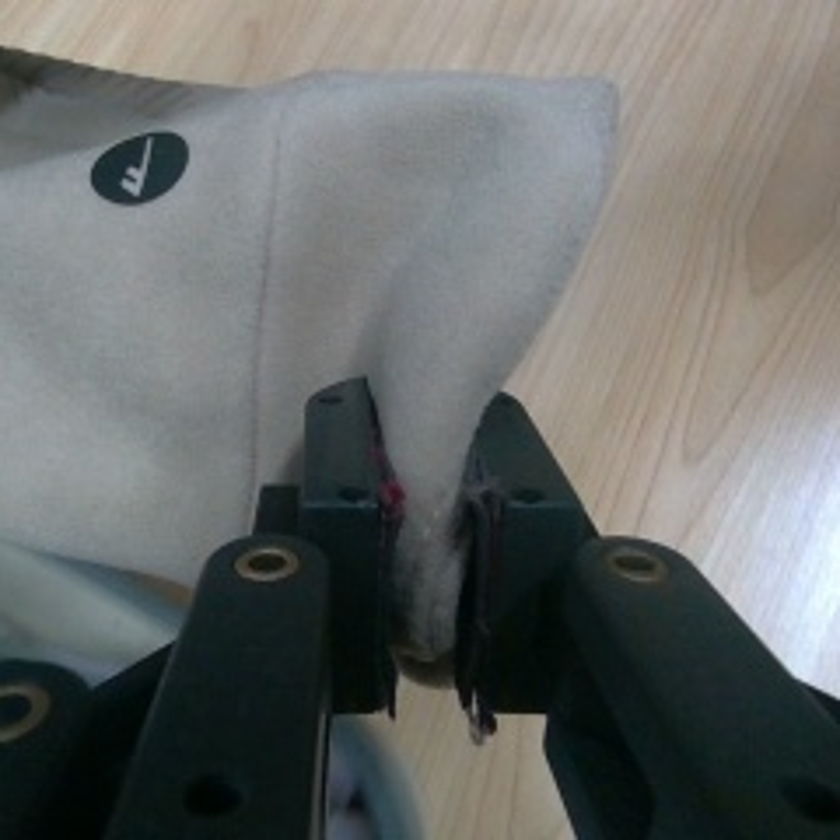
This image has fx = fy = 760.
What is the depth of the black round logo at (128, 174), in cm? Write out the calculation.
Actual size: about 1.5 cm
Edges: (96, 191), (187, 146)
Size in pixels = sqrt((187 - 96)^2 + (191 - 146)^2) = 102 px
Depth = focal length * actual size / size in pixels = 760 * 1.5 / 102 = 11.2 cm
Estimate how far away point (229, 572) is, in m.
0.069
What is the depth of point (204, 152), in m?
0.112
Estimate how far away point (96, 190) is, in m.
0.114
